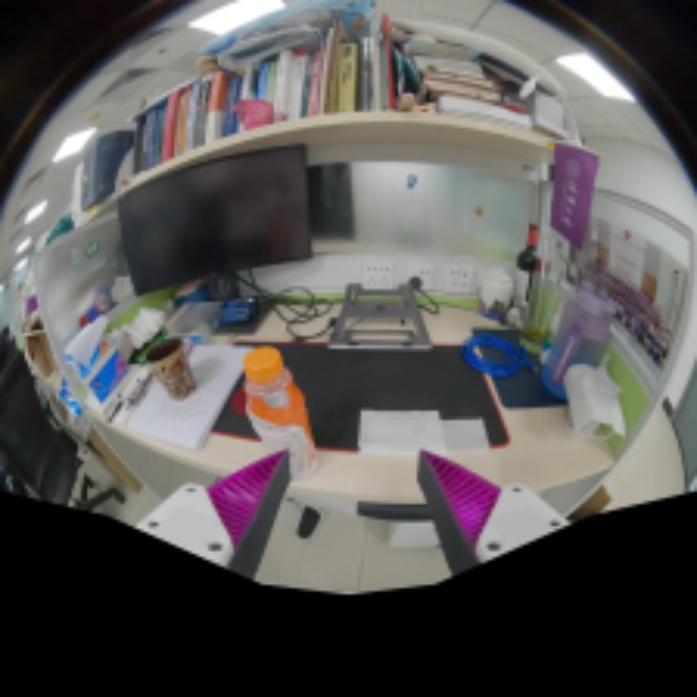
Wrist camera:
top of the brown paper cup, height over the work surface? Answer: 119 mm.
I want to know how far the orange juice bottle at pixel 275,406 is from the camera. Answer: 266 mm.
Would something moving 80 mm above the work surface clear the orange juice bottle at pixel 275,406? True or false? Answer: False.
